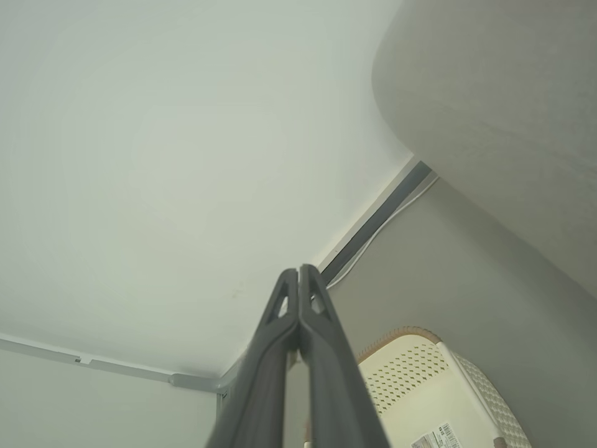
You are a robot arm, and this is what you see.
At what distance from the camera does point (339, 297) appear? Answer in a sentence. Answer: It's about 31.4 inches away.
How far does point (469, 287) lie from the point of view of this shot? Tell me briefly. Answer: About 20.9 inches.
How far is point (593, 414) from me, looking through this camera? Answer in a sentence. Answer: The depth is 13.0 inches.
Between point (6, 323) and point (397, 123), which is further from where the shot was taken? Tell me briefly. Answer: Point (6, 323).
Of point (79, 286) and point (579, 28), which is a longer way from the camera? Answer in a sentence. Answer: I'd go with point (79, 286).
